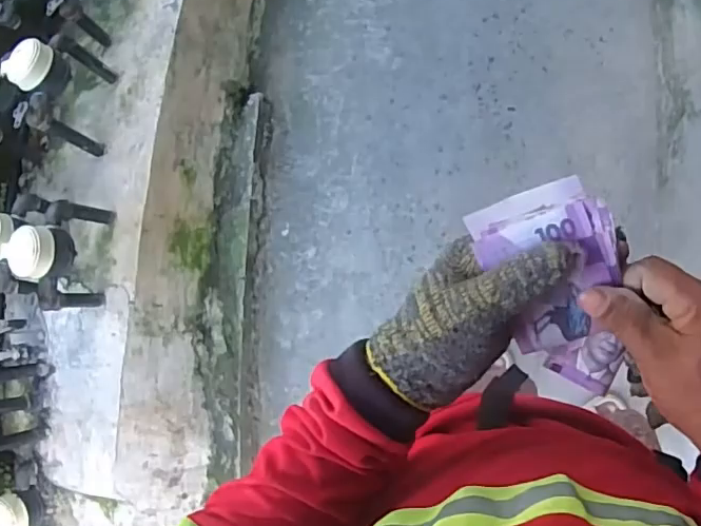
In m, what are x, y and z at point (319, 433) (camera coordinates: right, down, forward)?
(-0.020, 0.097, 0.370)

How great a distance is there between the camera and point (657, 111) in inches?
50.73

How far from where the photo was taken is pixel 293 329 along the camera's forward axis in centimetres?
145.9

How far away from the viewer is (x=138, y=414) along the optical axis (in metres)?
1.251

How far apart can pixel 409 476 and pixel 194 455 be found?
1.035 metres

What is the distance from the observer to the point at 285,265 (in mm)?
1468

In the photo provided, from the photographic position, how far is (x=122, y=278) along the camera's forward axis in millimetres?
1235

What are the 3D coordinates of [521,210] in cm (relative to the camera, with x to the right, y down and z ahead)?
(9.2, -2.9, 34.5)

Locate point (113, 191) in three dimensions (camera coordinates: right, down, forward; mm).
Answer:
(-487, -156, 1254)

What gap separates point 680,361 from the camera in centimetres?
31.5

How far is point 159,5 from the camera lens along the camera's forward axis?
4.316ft

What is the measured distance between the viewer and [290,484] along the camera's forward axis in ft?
1.224

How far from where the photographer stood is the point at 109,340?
4.049 ft
